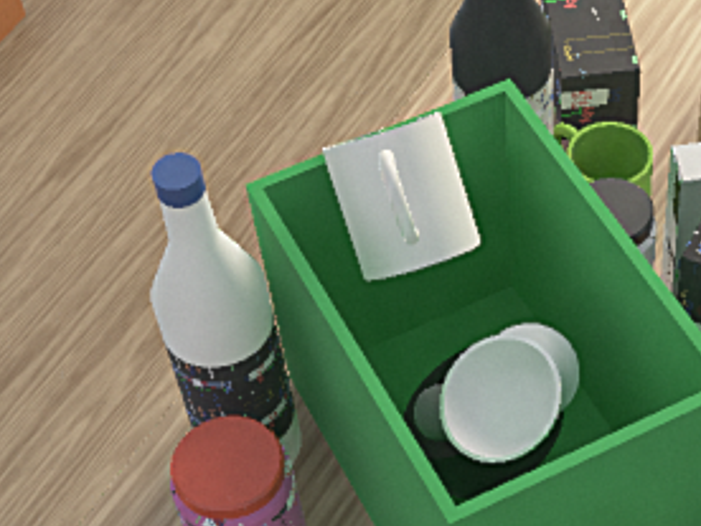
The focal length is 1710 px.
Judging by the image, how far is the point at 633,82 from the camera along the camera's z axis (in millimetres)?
1413

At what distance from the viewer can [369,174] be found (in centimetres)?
112.2

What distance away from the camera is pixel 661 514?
1095mm

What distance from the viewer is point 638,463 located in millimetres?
1031

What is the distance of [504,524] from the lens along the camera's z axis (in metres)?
1.010

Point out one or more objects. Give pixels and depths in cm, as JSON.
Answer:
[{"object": "bowl", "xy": [501, 397], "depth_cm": 110.9}]

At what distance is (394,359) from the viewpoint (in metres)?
1.328
